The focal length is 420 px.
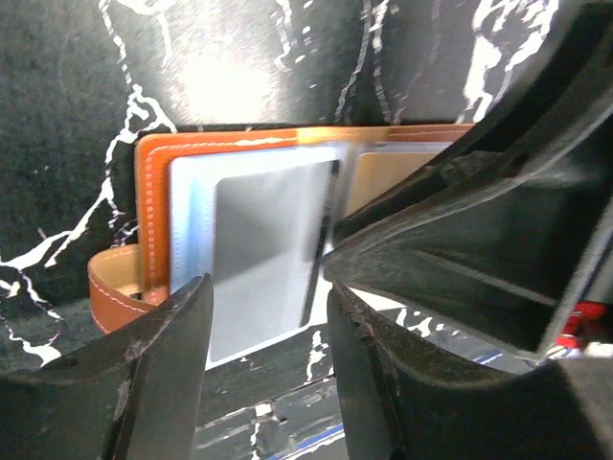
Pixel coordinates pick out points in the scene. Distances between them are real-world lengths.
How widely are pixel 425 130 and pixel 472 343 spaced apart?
0.23m

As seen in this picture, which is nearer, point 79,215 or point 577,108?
point 577,108

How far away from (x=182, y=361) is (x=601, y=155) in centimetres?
11.7

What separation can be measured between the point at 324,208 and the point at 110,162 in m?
0.08

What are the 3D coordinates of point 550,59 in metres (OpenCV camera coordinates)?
(0.076, -0.053, 0.136)

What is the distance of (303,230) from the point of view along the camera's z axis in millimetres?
171

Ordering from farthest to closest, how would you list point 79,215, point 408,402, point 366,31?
point 366,31, point 79,215, point 408,402

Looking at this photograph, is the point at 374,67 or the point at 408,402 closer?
the point at 408,402

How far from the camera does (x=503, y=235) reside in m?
0.14

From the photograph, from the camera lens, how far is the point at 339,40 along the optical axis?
5.80 inches

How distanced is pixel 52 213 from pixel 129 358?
7.6 cm

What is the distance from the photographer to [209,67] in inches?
5.03

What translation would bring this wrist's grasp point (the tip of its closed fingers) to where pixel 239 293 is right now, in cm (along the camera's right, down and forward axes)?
(-1.3, 0.7, 1.8)

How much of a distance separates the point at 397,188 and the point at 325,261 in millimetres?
41

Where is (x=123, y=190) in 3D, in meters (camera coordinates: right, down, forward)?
(-0.061, -0.013, 0.132)

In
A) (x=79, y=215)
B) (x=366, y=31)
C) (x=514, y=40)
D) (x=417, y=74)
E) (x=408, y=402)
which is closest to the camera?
(x=408, y=402)

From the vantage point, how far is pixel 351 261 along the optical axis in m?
0.16

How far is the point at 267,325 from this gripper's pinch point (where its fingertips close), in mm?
44

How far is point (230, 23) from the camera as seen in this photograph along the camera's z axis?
125 mm

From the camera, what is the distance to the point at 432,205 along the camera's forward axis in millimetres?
137

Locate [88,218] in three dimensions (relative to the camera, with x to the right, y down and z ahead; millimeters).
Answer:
(-72, -4, 131)

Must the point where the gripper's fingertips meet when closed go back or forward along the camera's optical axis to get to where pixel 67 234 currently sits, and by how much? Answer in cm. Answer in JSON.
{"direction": "back", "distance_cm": 1.9}

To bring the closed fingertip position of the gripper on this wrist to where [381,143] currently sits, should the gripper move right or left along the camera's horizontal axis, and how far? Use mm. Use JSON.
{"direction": "right", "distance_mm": 45}

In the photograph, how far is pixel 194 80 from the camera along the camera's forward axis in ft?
0.42

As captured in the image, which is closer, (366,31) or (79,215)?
(79,215)

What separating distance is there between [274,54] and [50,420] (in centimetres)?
12.4

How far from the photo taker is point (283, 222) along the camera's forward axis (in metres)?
0.16
